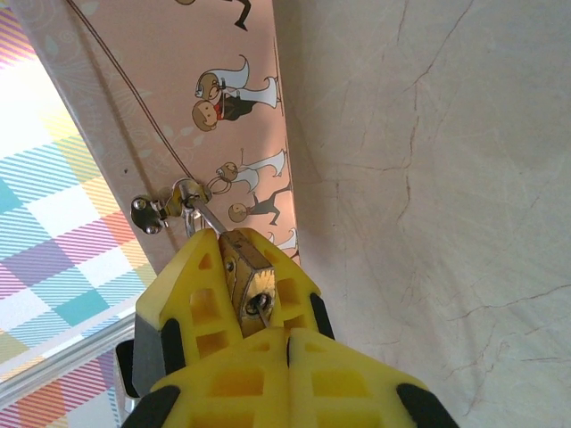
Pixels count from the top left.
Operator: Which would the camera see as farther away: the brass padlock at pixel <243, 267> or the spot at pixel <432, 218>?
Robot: spot at pixel <432, 218>
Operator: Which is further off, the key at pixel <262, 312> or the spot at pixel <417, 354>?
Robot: spot at pixel <417, 354>
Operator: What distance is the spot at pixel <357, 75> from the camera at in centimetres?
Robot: 15
